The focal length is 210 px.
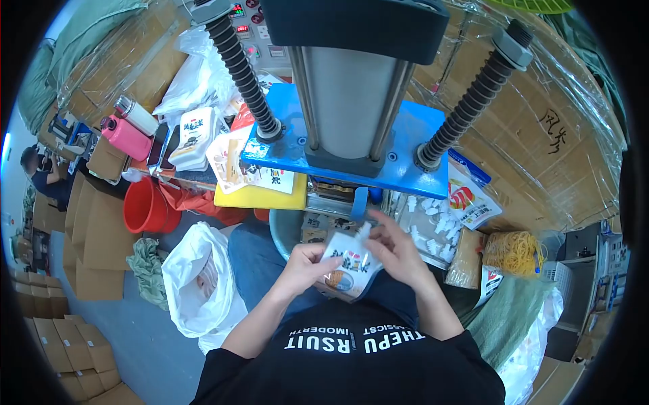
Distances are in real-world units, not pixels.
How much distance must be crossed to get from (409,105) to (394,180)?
0.351 ft

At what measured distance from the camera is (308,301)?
17.72 inches

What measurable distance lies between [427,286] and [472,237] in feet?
0.624

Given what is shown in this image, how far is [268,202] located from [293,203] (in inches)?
2.11

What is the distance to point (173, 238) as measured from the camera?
1113mm

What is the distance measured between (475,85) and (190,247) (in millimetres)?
871

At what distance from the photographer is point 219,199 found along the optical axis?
434mm

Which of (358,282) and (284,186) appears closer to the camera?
(358,282)

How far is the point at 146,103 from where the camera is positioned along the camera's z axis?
50.2 cm

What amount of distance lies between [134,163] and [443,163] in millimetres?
898

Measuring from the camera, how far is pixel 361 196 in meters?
0.370

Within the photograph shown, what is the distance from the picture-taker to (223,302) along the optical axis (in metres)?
0.606

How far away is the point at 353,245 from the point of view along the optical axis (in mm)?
333

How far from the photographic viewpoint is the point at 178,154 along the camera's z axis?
1.428ft

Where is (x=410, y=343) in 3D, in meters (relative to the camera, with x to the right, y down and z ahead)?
(0.126, 0.201, 0.215)

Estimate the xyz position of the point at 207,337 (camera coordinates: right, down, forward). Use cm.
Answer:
(-42.3, 52.3, 57.0)

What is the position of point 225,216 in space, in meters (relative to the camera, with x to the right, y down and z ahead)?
(-0.521, 0.097, 1.075)

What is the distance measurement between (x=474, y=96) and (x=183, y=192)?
0.974 metres

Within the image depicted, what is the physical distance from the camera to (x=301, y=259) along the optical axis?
0.324 meters
